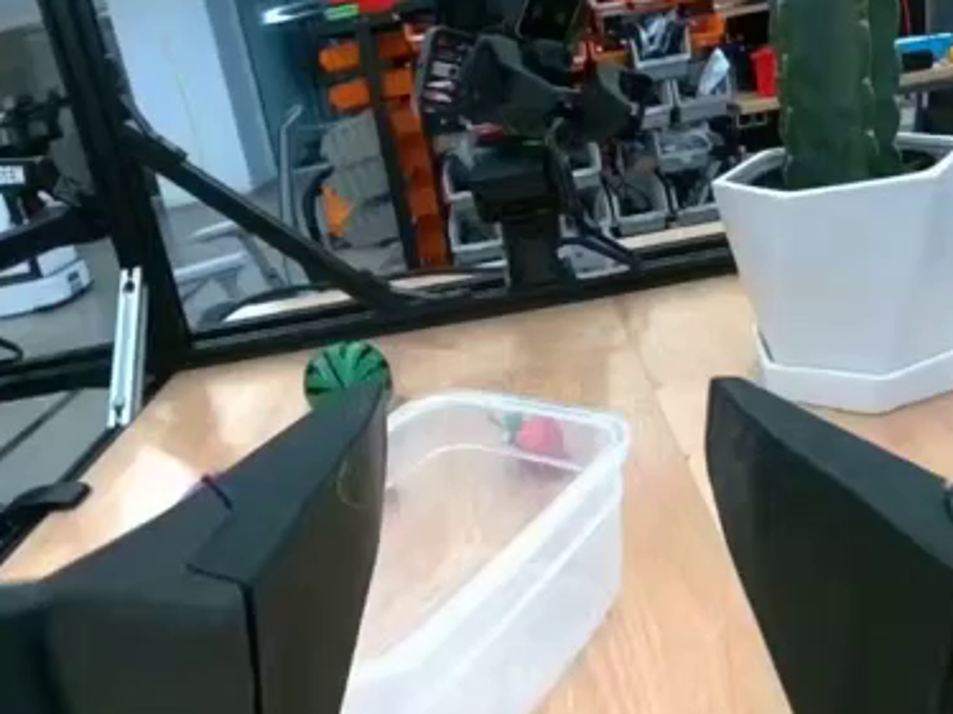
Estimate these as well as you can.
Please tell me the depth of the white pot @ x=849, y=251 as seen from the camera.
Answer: 439 millimeters
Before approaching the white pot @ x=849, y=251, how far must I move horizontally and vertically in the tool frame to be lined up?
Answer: right: 195 millimeters; down: 88 millimeters
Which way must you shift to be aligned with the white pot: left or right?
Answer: right
